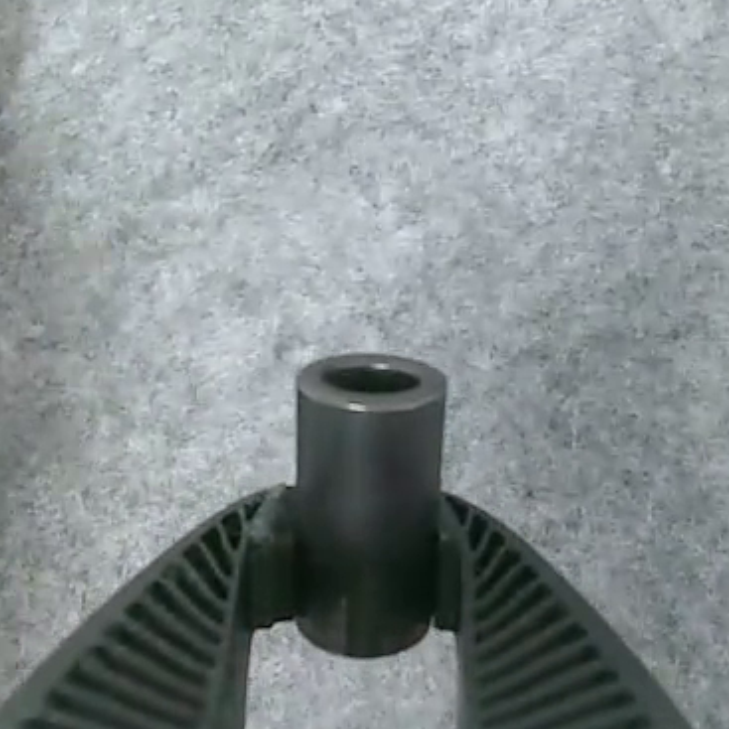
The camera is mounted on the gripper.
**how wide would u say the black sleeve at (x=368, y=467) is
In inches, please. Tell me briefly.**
A grasp on the black sleeve at (x=368, y=467) requires a jaw opening of about 0.7 in.

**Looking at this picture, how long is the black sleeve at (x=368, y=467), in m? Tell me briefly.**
The true length of the black sleeve at (x=368, y=467), not its pixel size, is 0.041 m.

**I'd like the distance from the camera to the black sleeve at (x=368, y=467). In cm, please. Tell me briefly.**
Along the camera's viewing axis, the black sleeve at (x=368, y=467) is 11.1 cm out.

